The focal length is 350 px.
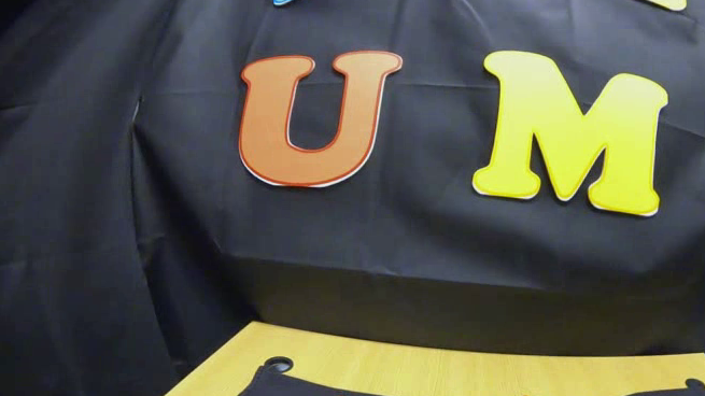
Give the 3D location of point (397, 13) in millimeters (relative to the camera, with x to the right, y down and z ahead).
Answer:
(54, -399, 563)

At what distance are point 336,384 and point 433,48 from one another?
0.67 m

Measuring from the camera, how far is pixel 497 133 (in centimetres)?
52.7

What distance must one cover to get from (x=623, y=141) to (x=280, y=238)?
663 mm

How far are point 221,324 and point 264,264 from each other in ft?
0.93

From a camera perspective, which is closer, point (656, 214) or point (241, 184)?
point (656, 214)

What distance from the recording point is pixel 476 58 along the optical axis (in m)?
0.53

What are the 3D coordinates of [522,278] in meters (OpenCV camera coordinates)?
(0.295, 0.154, 0.531)

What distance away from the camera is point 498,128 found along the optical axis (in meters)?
0.53

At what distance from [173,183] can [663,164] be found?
1.00m

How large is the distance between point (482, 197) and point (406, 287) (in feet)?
0.76

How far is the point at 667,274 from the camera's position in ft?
1.42

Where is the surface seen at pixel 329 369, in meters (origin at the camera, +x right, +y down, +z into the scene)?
(-0.055, 0.337, 0.543)

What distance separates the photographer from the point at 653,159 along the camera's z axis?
0.44m

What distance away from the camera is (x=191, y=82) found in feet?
2.29

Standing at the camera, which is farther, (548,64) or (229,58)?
(229,58)

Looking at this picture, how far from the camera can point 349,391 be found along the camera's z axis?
0.46 metres

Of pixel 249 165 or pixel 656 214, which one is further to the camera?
pixel 249 165

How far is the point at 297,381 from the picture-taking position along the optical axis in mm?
485

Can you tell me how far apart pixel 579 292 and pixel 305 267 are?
523 millimetres

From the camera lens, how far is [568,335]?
51.7 centimetres
